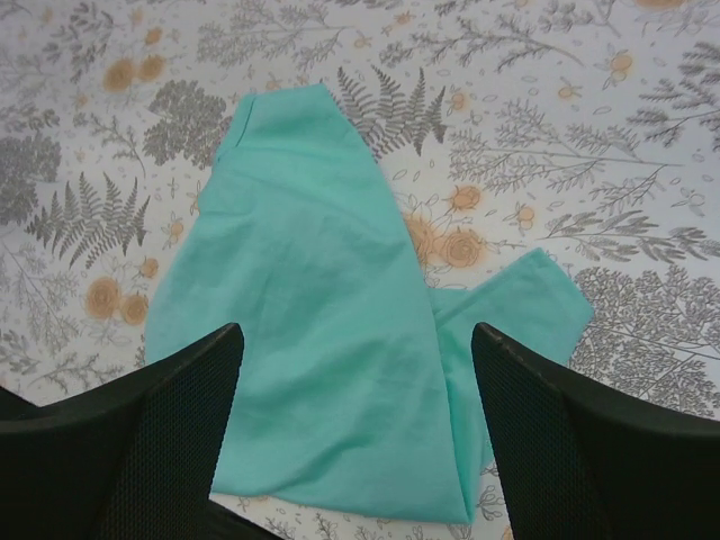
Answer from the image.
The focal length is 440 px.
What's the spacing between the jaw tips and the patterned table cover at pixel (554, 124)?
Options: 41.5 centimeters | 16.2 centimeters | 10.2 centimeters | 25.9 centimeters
25.9 centimeters
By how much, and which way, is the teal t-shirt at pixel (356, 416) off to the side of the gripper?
Left by 0.2 centimeters.
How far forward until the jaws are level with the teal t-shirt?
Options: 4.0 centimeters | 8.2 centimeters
4.0 centimeters
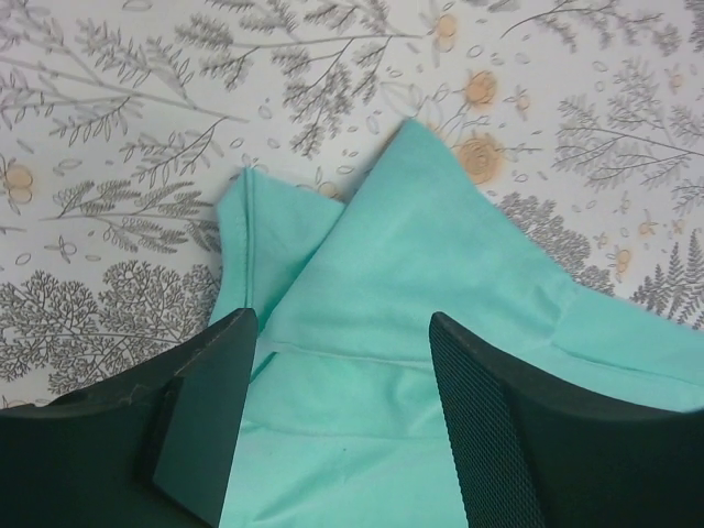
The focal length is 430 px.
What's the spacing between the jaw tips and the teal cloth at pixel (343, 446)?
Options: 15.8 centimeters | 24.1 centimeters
15.8 centimeters
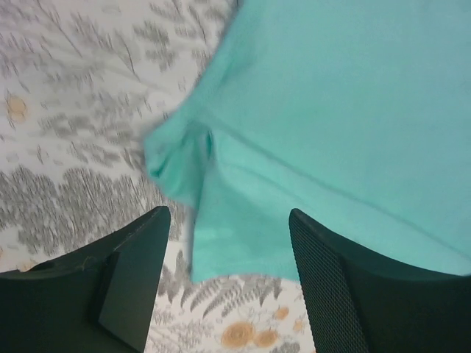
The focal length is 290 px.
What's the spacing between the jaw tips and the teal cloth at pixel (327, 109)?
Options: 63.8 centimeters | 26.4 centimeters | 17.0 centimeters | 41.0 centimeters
17.0 centimeters
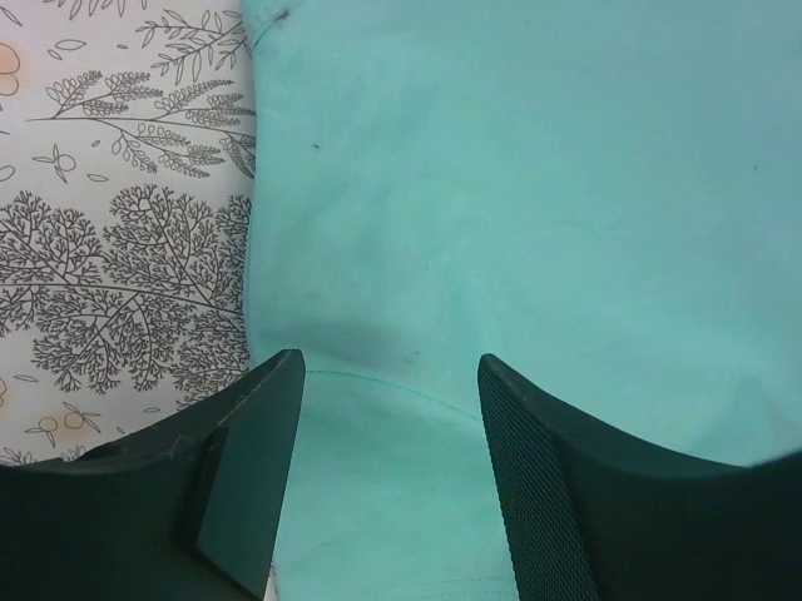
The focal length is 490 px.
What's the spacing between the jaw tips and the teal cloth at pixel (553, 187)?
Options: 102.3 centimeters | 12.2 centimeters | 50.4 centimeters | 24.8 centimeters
12.2 centimeters
